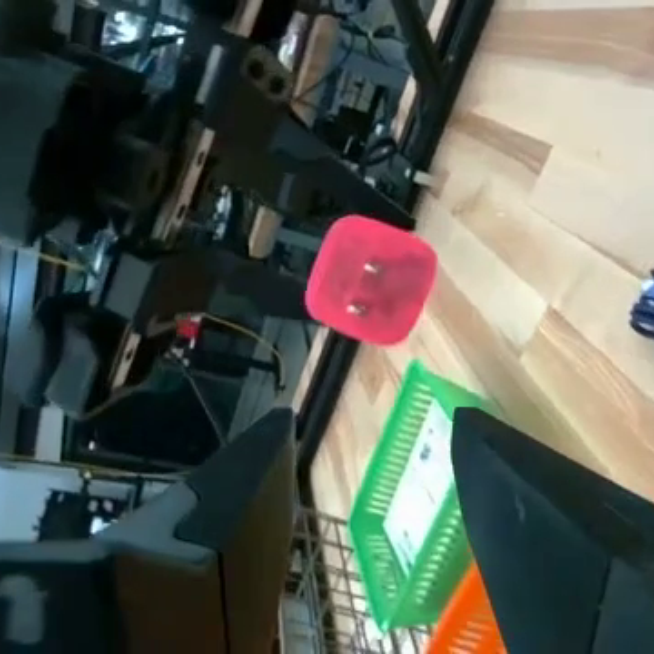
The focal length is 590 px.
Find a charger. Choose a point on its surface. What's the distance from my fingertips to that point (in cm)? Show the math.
Where the fingertips would meet: at (379, 436), depth ≈ 11.0 cm
Charger: at (373, 278), depth ≈ 17.3 cm
Ahead = object depth − fingertip depth = 17.3 − 11.0 = 6.3 cm
Right of the fingertips ≈ 0.4 cm
Down from the fingertips ≈ -3.5 cm
Straight-line distance = √(ahead² + right² + down²) = √(6.3² + 0.4² + (-3.5)²) = 7.2 cm
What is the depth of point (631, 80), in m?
0.348
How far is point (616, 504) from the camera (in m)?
0.068
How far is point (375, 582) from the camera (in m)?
0.411
